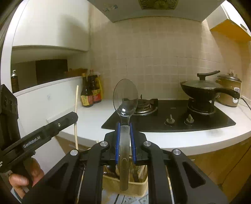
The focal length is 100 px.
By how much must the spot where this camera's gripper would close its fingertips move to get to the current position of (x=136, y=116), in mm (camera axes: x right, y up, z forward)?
(56, -38, 375)

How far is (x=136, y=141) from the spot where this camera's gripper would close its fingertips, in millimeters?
46

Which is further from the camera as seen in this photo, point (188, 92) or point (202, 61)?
point (202, 61)

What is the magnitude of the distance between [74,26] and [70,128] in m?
0.814

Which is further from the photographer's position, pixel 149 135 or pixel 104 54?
pixel 104 54

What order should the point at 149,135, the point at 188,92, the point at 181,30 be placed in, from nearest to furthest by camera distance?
the point at 149,135
the point at 188,92
the point at 181,30

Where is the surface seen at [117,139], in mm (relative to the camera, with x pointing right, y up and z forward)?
(-8, -36, 87)

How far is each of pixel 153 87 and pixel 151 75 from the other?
0.104 metres

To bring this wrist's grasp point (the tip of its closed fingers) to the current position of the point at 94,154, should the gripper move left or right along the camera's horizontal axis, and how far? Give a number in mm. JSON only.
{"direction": "left", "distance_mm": 25}

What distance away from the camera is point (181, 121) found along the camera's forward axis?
391 mm

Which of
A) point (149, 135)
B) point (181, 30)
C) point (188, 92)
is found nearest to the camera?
point (149, 135)

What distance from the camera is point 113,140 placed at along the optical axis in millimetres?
87

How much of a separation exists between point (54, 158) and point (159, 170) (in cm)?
70.2

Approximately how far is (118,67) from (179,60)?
54.3cm

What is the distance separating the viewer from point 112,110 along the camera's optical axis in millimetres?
622

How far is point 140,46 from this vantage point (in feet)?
2.341

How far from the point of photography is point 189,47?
59.2 cm

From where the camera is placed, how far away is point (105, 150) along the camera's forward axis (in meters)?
0.073

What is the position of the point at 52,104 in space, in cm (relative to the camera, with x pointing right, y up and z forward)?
(-45.6, -1.2, 48.0)

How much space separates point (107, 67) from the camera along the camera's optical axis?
2.769ft

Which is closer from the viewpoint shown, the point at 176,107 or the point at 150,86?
the point at 176,107

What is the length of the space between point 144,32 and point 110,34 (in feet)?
1.021

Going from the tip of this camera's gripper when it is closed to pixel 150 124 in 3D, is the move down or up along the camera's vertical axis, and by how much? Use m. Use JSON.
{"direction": "down", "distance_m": 0.062}

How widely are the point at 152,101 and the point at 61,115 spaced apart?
59.8cm

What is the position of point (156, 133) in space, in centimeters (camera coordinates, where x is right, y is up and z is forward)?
(12.1, -12.2, 35.4)

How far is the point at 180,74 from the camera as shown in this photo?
2.278 feet

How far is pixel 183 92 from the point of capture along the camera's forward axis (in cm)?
73.2
